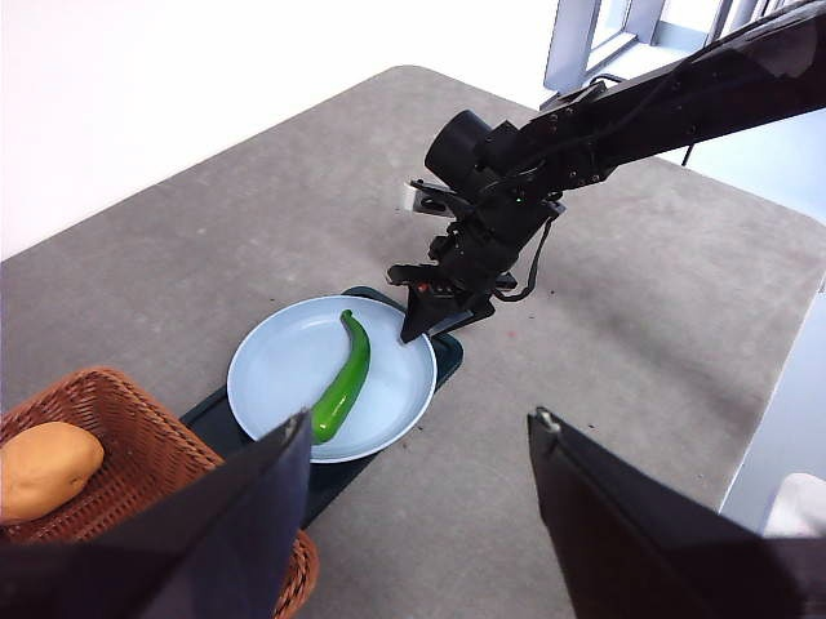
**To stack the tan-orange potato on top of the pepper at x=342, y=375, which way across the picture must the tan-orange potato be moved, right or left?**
Right.

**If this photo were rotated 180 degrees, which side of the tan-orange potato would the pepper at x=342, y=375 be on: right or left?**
Left.

